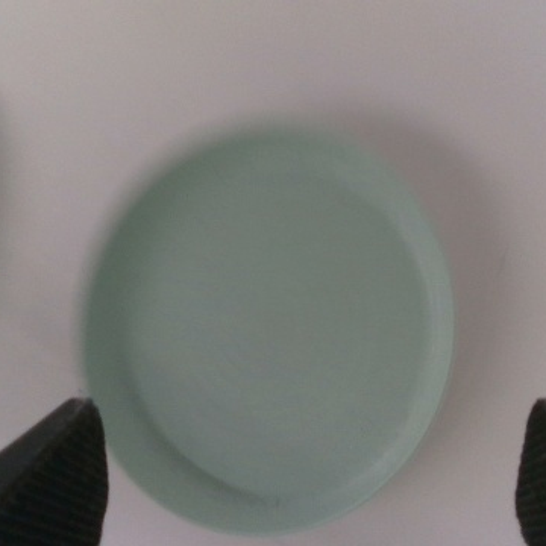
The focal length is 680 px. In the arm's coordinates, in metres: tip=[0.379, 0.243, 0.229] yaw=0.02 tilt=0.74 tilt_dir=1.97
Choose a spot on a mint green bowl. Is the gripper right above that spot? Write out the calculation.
Mint green bowl: pixel (273, 328)
Going straight down, the gripper lands at: (446, 487)
Gap right in the image ≈ -0.079 m
Gap up in the image ≈ 0.078 m
Image right, in the arm's axes = (cos(yaw), sin(yaw)) = (cos(0.02), sin(0.02)) = (1.000, 0.020)
Image up, in the arm's axes = (-sin(yaw), cos(yaw)) = (-0.020, 1.000)
Move = gap right · image right + gap up · image up = -0.079 · (1.000, 0.020) + 0.078 · (-0.020, 1.000) = (-0.081, 0.076) m
New position = tip + move = (0.379, 0.243) + (-0.081, 0.076) = (0.298, 0.319) m
Distance to move = √((-0.081)² + 0.076²) = 0.111 m
Lined up (within 0.02 m)? 0.111 ≥ 0.02, so no
